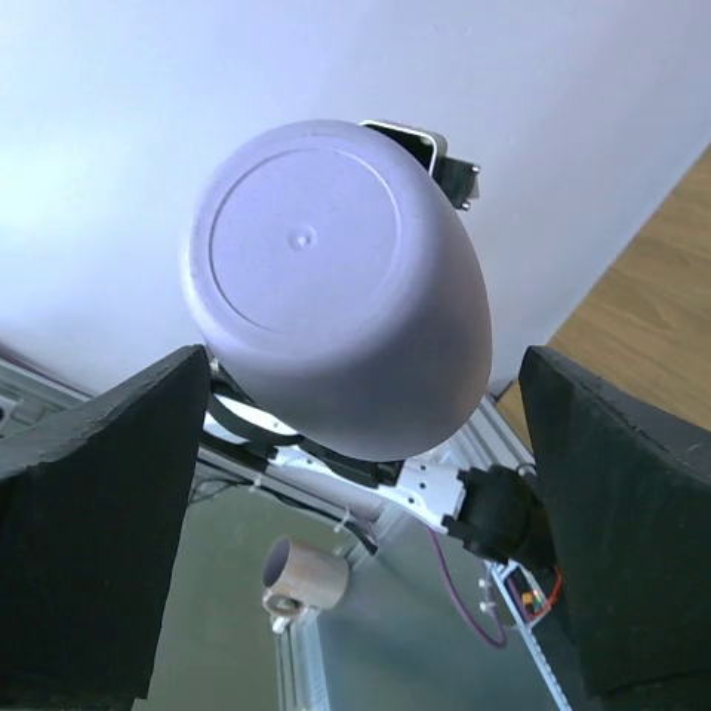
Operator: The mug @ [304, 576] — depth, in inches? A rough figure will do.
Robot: 36in.
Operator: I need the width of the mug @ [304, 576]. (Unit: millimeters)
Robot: 132mm.
